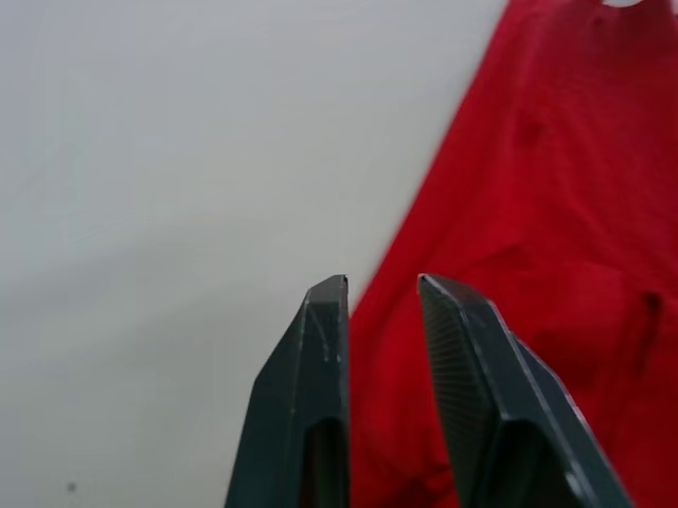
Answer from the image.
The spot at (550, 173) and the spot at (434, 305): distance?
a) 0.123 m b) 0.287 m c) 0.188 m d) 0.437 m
c
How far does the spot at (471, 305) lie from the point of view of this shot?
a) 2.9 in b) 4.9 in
a
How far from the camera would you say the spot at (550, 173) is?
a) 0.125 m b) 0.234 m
b
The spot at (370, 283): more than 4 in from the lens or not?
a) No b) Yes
b
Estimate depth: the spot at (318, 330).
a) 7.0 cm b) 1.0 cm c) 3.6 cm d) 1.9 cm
a
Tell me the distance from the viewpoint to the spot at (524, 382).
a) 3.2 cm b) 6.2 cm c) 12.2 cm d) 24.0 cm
b
